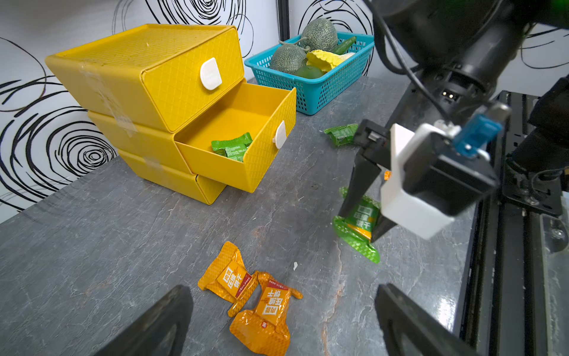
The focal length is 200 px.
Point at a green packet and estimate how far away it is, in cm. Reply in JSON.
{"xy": [354, 227], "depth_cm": 21.4}
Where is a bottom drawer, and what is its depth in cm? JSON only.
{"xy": [198, 187], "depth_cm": 33.3}
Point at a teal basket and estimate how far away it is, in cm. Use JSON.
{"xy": [317, 92], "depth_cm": 48.1}
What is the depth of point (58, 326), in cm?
26.6
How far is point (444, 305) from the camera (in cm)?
24.6
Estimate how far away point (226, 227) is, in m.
0.343
